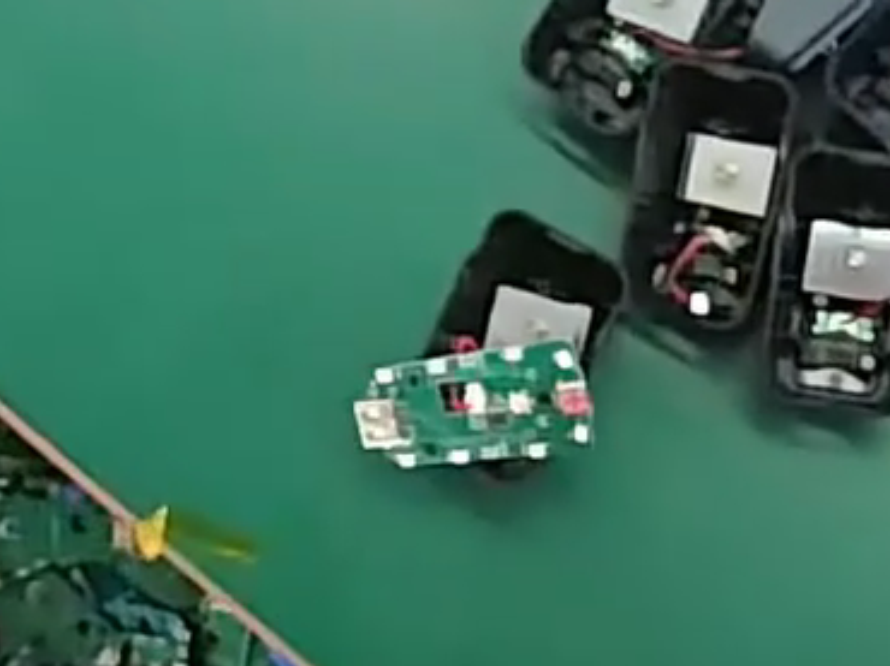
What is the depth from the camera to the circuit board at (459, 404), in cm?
41.2
